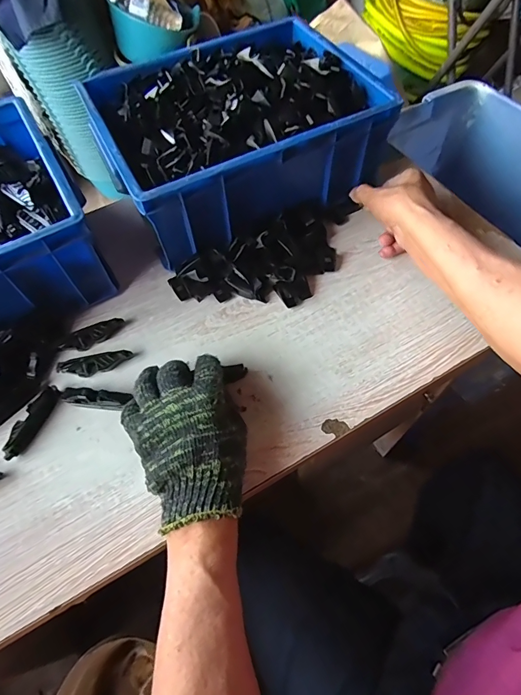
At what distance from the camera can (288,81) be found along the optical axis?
470 millimetres

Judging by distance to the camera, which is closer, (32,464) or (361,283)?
(32,464)

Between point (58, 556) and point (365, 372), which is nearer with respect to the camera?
point (58, 556)

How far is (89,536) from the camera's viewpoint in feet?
1.19

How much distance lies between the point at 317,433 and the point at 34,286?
342 millimetres

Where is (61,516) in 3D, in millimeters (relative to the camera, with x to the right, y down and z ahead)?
(-189, 160, 372)

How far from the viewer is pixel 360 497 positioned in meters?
1.10

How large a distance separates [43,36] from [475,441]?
65.99 inches

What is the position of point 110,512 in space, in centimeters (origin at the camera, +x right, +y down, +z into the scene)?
(-14.2, 15.6, 37.4)

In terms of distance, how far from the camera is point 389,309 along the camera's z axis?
0.47 m

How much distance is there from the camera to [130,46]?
1.26 metres

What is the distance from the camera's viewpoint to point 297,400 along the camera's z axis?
1.393 ft

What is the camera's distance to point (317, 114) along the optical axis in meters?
0.47

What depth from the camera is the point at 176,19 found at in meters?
1.23

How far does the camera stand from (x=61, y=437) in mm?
413

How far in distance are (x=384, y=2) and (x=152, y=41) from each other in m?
1.03

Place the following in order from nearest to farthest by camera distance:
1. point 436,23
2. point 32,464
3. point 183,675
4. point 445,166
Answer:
1. point 183,675
2. point 32,464
3. point 445,166
4. point 436,23

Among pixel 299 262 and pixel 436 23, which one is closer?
pixel 299 262

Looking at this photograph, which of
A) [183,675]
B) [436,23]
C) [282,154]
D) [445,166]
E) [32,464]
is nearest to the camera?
[183,675]

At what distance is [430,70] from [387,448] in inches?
60.02

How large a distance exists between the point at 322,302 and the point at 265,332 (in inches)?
3.24

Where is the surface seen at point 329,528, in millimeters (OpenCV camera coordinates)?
(188, 493, 1068)

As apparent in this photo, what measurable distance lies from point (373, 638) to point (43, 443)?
43.8cm
